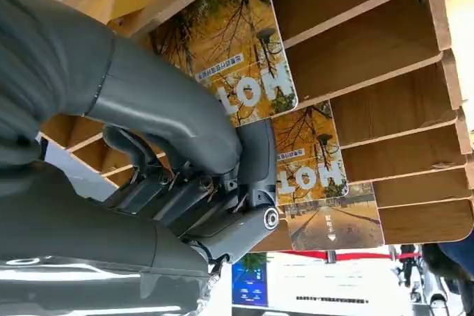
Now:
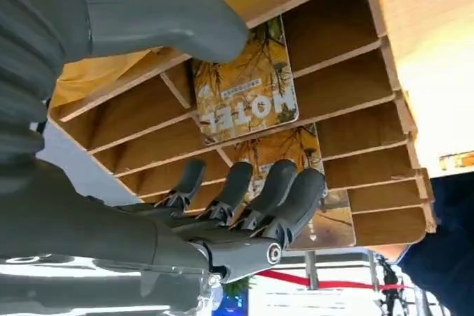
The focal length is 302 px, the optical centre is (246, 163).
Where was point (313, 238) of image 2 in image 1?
[332, 238]
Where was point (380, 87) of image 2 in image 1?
[420, 46]
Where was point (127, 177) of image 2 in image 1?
[113, 174]
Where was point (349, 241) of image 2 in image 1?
[377, 242]
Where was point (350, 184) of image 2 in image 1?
[377, 175]
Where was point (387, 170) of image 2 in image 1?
[426, 157]
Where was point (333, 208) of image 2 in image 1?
[354, 202]
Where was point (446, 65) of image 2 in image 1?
out of view
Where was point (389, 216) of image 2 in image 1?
[424, 208]
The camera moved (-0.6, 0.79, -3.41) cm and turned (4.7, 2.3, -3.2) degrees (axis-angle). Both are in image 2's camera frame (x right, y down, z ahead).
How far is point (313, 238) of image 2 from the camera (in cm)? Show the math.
In image 1: (332, 238)
Lens distortion: small
Without the rotation = (332, 238) rotated by (-4.7, -2.3, 3.2) degrees = (316, 268)
Parallax in y = 268 - 238 = 30 px
Pixels from centre = 268 - 163 = 105 px
Depth = (focal length * move down - pixels from centre * move ahead) / parallax = (302 * 0.79 - 105 * (-3.41)) / 30 = (238.58 - (-358.05)) / 30 = 596.63 / 30 = 19.9 cm
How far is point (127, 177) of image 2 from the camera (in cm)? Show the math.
In image 1: (113, 174)
Lens distortion: small
Without the rotation = (113, 174) rotated by (-4.7, -2.3, 3.2) degrees = (96, 191)
Parallax in x = 96 - 127 = -31 px
Pixels from centre = 96 - 246 = -150 px
Depth = (focal length * move right - pixels from centre * move ahead) / parallax = (302 * (-0.6) - (-150) * (-3.41)) / (-31) = (-181.2 - 511.5) / (-31) = -692.7 / (-31) = 22.3 cm
